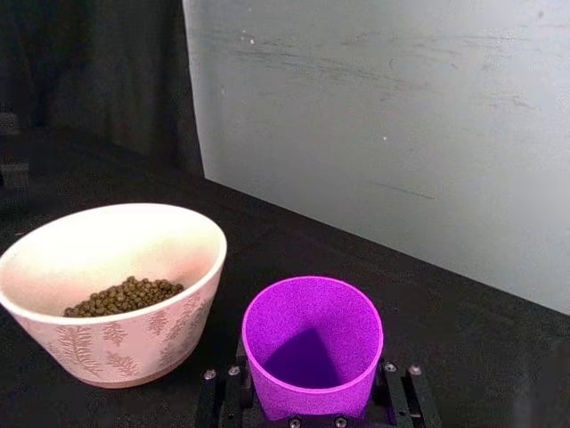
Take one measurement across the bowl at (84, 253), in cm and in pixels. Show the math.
True span ≈ 13.1 cm
Edge pixels: (113, 205), (113, 387)
Apparent span = 387 - 205 = 182 px
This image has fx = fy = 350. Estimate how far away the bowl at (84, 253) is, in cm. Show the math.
Distance from the camera = focal length * true span / apparent span = 350 * 13.1 / 182 = 25.2 cm
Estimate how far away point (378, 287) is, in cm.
33.4
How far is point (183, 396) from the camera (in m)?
0.223
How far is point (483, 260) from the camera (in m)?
0.632
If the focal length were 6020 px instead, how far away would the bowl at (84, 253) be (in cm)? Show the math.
Distance from the camera = focal length * true span / apparent span = 6020 * 13.1 / 182 = 433.3 cm
